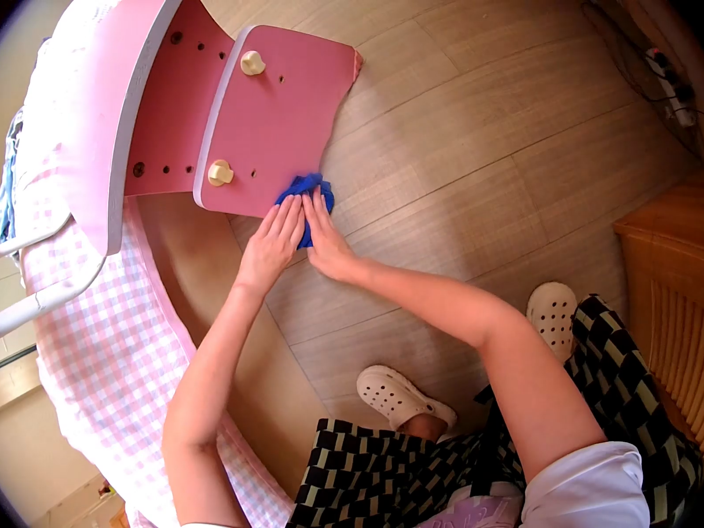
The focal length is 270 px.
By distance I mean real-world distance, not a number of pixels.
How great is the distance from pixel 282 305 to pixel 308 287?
0.292ft

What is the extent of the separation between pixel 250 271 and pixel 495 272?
400 millimetres

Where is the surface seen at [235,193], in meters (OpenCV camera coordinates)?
(-0.141, -0.086, 0.302)

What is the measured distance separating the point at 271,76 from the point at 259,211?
186 millimetres

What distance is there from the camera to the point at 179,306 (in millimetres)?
414

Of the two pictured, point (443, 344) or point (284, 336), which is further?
point (284, 336)

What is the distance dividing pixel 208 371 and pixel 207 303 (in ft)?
0.744

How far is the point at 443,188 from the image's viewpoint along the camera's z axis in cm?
43.1

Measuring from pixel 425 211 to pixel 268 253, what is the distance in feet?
0.878

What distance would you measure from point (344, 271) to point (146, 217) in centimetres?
41.2

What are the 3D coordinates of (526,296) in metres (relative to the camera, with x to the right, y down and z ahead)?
(0.317, 0.059, 0.419)

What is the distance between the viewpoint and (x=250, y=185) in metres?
0.321

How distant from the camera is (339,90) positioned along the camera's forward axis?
398 mm

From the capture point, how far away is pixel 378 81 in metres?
0.413

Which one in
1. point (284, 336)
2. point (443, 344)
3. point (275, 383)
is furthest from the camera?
point (284, 336)

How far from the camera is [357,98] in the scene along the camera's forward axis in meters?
0.436

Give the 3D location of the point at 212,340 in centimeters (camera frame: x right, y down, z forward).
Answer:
(-17.6, 9.6, 30.1)

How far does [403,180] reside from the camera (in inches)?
17.66

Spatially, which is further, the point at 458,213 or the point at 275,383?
the point at 275,383

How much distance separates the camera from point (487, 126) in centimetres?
37.2

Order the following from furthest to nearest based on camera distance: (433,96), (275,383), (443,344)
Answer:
1. (275,383)
2. (443,344)
3. (433,96)

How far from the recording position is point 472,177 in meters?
0.409
